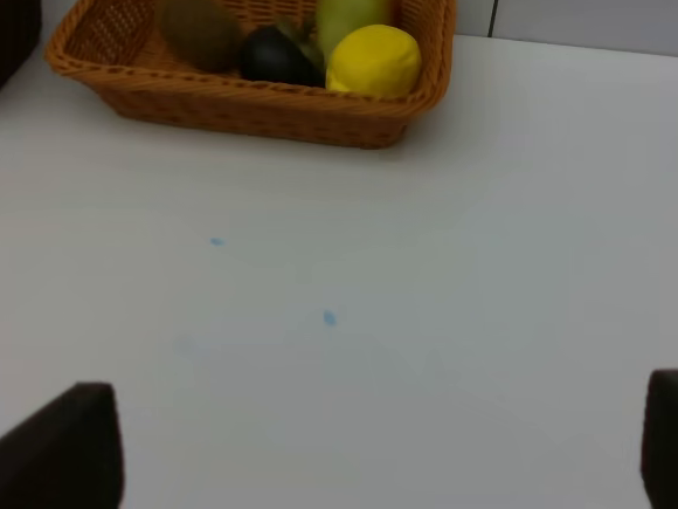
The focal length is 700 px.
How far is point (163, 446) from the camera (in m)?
0.386
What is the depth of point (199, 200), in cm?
51.2
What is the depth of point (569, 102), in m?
0.606
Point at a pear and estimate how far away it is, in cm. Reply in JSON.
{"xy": [358, 0], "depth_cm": 55.9}
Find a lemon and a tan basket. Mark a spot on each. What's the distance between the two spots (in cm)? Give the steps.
Lemon: at (376, 61), depth ≈ 51.7 cm
Tan basket: at (106, 46), depth ≈ 58.2 cm
Gap across the image ≈ 22.1 cm
Depth gap = 58.2 - 51.7 = 6.5 cm
Total distance = √(gap across the image² + depth gap²) = √(22.1² + 6.5²) = 23.0 cm
